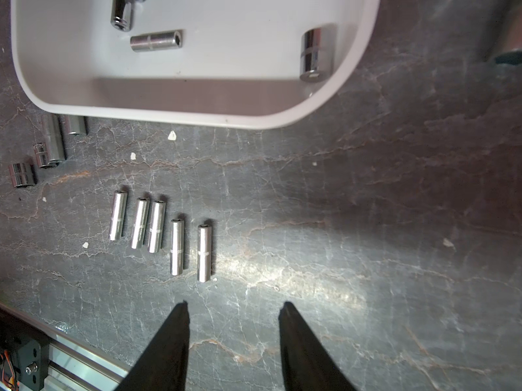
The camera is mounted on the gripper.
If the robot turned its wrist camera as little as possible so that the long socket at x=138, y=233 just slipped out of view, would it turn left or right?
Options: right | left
right
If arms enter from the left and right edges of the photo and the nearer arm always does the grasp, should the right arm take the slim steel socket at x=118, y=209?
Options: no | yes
no
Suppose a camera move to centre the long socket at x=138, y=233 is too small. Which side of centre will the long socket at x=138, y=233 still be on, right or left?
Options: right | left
left
